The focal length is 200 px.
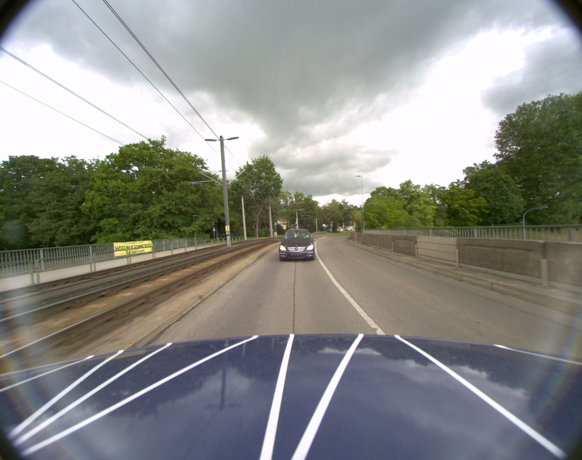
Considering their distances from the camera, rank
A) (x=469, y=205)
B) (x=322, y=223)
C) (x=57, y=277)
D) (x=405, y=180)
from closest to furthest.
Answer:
(x=57, y=277), (x=405, y=180), (x=469, y=205), (x=322, y=223)

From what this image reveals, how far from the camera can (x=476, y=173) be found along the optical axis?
172 ft

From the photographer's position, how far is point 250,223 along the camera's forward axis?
175 ft

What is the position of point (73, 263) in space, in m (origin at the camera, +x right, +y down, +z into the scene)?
(-14.82, 2.09, 13.84)

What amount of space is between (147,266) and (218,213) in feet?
72.4

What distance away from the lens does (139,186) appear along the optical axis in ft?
77.4

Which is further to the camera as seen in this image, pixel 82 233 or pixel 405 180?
pixel 405 180

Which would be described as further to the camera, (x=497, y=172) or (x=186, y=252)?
(x=497, y=172)

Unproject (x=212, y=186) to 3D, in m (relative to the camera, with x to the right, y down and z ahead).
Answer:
(-11.87, -6.85, 30.56)

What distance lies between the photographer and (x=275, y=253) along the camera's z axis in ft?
46.6

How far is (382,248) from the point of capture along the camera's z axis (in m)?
11.5

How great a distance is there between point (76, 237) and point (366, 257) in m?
39.5

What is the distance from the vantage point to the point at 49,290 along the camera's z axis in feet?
21.5

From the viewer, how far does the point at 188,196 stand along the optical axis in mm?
28733

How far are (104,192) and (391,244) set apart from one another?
1223 inches

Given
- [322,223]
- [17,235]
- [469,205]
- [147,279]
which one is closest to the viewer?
[147,279]

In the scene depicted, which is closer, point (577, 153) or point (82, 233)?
point (82, 233)

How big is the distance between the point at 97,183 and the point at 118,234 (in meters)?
6.92

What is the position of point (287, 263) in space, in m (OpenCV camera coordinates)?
(-0.18, 1.37, 9.02)

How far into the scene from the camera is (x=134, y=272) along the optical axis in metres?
8.34

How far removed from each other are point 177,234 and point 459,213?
2430 inches

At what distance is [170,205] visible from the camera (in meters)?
23.6

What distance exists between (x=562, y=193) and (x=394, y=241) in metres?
71.3
